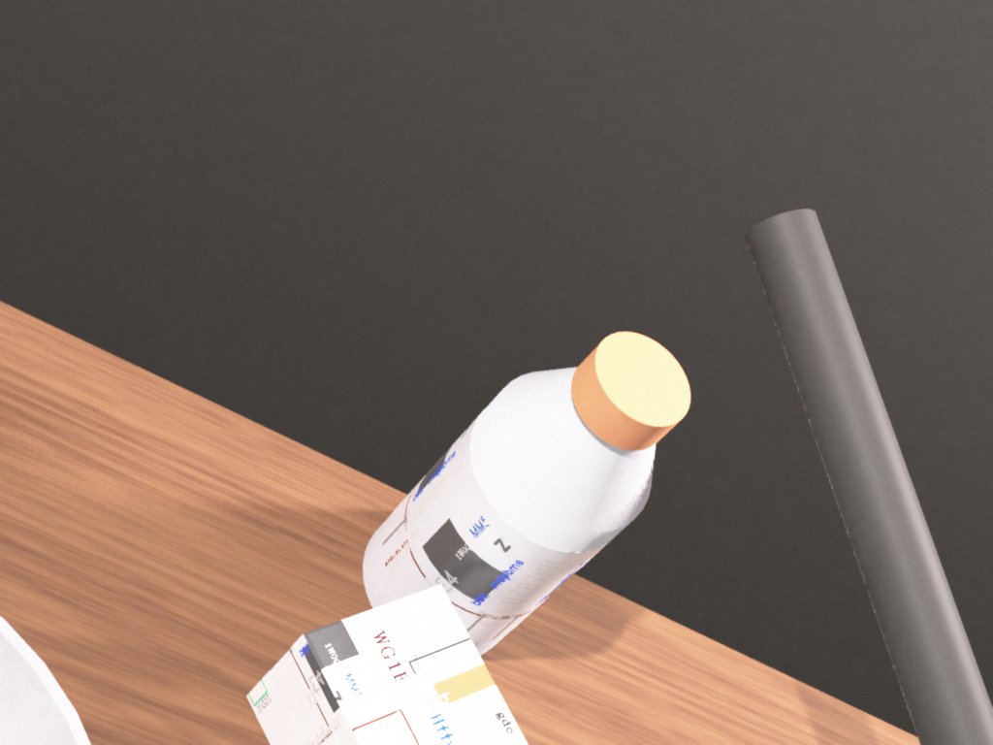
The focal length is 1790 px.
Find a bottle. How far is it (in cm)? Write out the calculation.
Location: (532, 487)
Endpoints: (466, 430), (598, 551)
Apparent size = √((598 - 466)² + (551 - 430)²) = 179 px
Actual size ≈ 5.1 cm
Depth = focal length · actual size / apparent size = 1790 · 5.1 / 179 = 51.0 cm
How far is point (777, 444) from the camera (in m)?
1.012
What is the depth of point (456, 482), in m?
0.514
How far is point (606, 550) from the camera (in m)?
1.114
